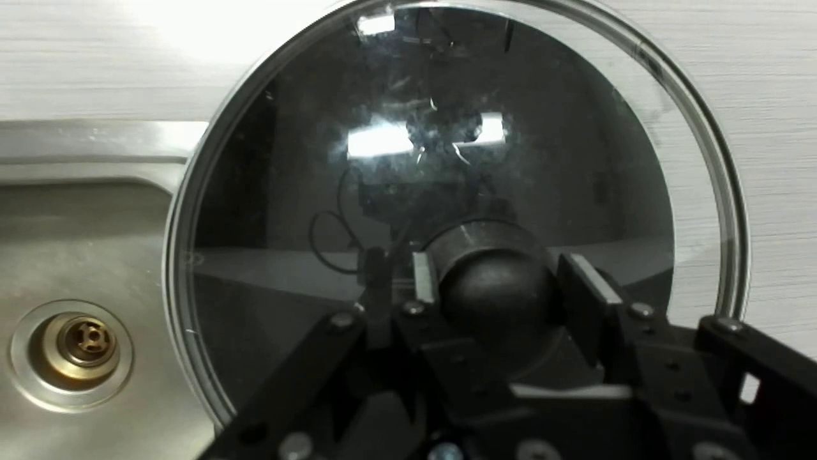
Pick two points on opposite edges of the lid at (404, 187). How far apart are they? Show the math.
Real size ≈ 24.1 cm
Endpoints: (169, 237), (713, 123)
Size in pixels = √((713 - 169)² + (237 - 123)²) = 556 px
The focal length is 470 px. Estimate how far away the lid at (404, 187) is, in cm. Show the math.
Distance from the camera = focal length × real size / size in pixels = 470 × 24.1 / 556 = 20.4 cm
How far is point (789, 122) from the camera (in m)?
0.36
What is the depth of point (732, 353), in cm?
11.1
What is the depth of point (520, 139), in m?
0.20
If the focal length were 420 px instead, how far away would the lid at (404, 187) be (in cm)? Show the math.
Distance from the camera = focal length × real size / size in pixels = 420 × 24.1 / 556 = 18.2 cm
